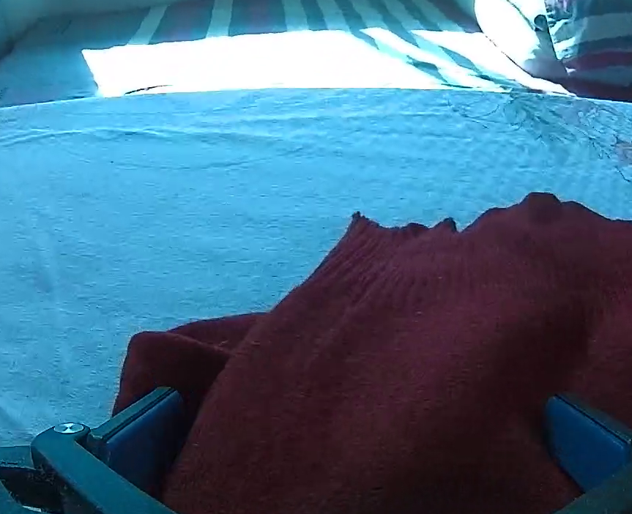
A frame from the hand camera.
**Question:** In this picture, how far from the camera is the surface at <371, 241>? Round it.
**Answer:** 20 centimetres

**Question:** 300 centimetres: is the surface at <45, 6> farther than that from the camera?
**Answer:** No

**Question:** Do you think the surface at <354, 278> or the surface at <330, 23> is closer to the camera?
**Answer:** The surface at <354, 278>

